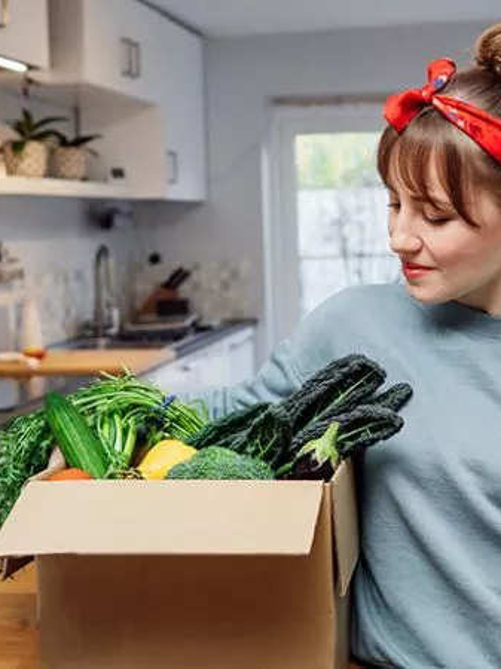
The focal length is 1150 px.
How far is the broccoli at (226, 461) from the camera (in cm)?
102.1
